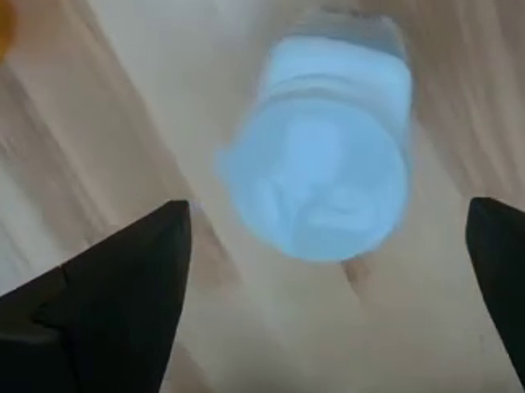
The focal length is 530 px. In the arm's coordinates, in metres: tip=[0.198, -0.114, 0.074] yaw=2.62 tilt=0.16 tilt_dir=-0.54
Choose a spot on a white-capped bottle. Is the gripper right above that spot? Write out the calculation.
White-capped bottle: pixel (315, 152)
Where the gripper would land: (329, 224)
Offset right in the image ≈ -0.003 m
Offset up in the image ≈ 0.017 m
Image right, in the arm's axes = (cos(yaw), sin(yaw)) = (cos(2.62), sin(2.62)) = (-0.867, 0.498)
Image up, in the arm's axes = (-sin(yaw), cos(yaw)) = (-0.498, -0.867)
Move = offset right × image right + offset up × image up = -0.003 × (-0.867, 0.498) + 0.017 × (-0.498, -0.867) = (-0.006, -0.016) m
Goal = tip + move = (0.198, -0.114) + (-0.006, -0.016) = (0.192, -0.130) m
Distance to move = √((-0.006)² + (-0.016)²) = 0.017 m
Lined up (within 0.02 m)? 0.017 < 0.02, so yes
